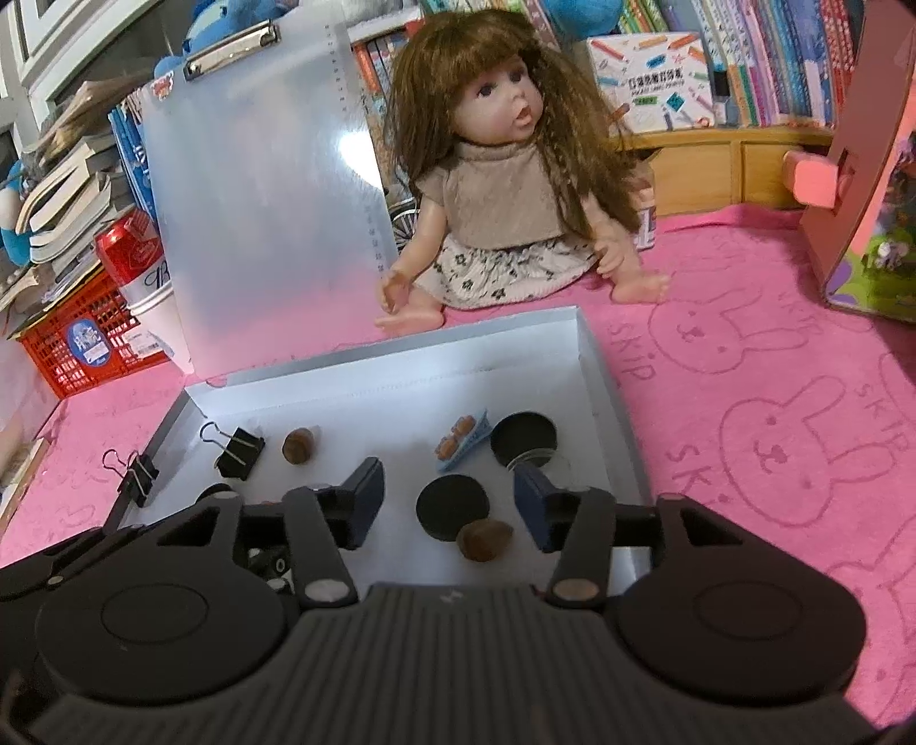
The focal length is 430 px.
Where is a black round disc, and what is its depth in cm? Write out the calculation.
Pixel: (453, 500)
Edge pixels: (422, 526), (479, 484)
Size in the image = √((479 − 422)² + (526 − 484)²) = 71 px
Real size ≈ 3.3 cm
Depth = focal length × real size ÷ size in the image = 430 × 3.3 ÷ 71 = 20.0 cm
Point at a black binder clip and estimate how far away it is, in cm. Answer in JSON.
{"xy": [243, 449], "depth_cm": 25.2}
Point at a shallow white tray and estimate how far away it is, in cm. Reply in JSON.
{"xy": [389, 399], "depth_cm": 26.4}
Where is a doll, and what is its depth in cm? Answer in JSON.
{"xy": [504, 146], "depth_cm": 26.9}
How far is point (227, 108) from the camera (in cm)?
30.4
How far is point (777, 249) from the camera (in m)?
0.288
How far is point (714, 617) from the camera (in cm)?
4.4
